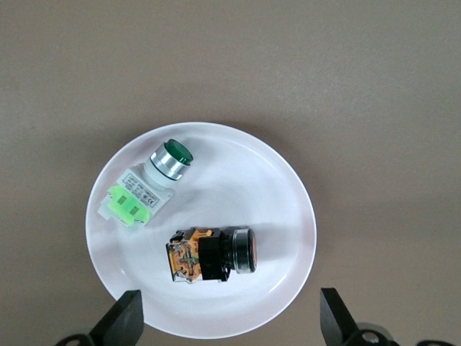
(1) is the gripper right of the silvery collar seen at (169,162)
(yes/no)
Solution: yes
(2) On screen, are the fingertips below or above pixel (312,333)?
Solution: above
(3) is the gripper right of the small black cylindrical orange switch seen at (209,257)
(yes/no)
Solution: yes
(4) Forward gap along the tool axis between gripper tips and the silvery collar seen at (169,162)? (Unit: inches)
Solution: approximately 2.6 inches
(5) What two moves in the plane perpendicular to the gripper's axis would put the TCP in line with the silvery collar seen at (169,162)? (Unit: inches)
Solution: 1.9 inches to the left, 2.7 inches up
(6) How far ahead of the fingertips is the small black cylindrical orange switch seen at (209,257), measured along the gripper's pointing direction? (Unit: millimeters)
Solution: approximately 67 millimeters
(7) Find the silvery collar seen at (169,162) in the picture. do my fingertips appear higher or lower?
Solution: lower
